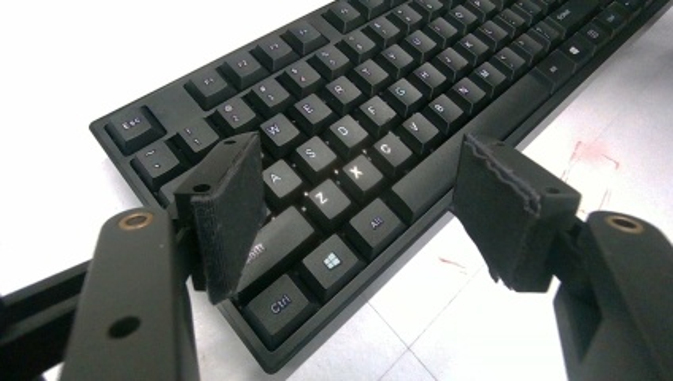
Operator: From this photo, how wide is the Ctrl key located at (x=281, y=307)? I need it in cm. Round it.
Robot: 2 cm
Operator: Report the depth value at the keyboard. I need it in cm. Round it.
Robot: 17 cm
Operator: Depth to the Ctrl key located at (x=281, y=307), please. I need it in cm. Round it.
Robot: 12 cm
